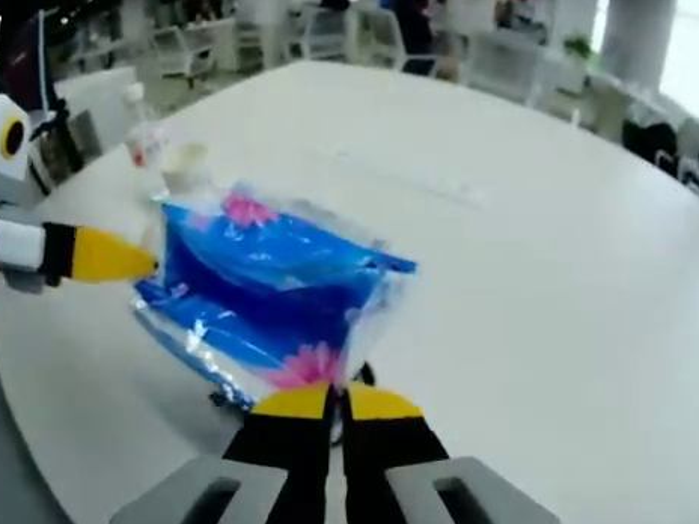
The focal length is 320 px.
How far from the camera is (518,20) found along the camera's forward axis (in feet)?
10.83

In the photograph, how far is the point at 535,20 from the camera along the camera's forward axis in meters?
3.16

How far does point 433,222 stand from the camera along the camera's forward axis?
0.39 meters

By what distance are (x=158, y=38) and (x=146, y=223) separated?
3.04 meters

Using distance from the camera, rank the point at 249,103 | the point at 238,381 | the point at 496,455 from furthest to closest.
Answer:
the point at 249,103
the point at 496,455
the point at 238,381

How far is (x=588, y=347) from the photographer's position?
0.26 m

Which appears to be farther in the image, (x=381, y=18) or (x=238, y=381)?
(x=381, y=18)

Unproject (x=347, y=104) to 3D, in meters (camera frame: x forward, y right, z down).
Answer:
(0.658, -0.002, -0.353)

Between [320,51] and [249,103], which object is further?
[320,51]

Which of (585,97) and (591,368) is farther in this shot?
(585,97)

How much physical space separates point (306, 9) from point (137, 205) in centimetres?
276.4

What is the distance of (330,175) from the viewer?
0.45 m

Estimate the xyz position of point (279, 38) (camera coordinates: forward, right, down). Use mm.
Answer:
(2535, -665, -2200)

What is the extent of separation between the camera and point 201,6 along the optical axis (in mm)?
3395

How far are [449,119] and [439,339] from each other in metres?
0.52

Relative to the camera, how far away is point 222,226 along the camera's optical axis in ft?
0.53

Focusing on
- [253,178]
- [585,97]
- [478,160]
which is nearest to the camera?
[253,178]

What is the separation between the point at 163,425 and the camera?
21.0cm

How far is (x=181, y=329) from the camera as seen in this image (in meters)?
0.14

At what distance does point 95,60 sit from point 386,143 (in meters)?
5.64

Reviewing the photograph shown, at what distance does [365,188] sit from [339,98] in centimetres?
38.2

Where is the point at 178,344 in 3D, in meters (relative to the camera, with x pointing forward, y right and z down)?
(0.143, -0.086, 0.043)

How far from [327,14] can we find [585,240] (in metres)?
2.89
